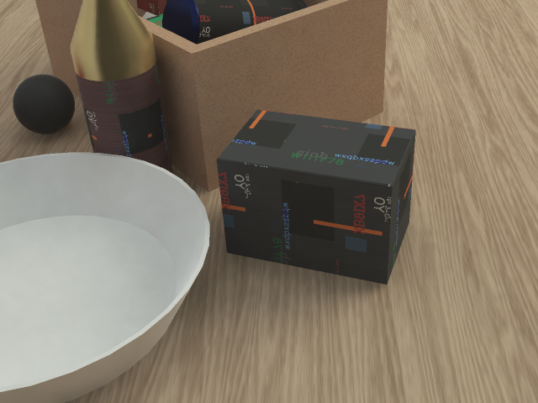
**Which one is deeper in the image, the surface at (166, 23) or the box seen at (318, 193)?**
Of the box seen at (318, 193) and the surface at (166, 23), the one sitting further away is the surface at (166, 23).

**Estimate the camera's range to the surface at (402, 195). Report lengths in m.**
In camera coordinates, the surface at (402, 195) has a depth of 0.475 meters.

**Is the ball seen at (44, 104) set back farther from the camera than the surface at (324, 216)?**
yes

**The surface at (97, 374) and the surface at (115, 233): which one is nearer to the camera?**
Between the surface at (97, 374) and the surface at (115, 233), the one closer to the camera is the surface at (97, 374).

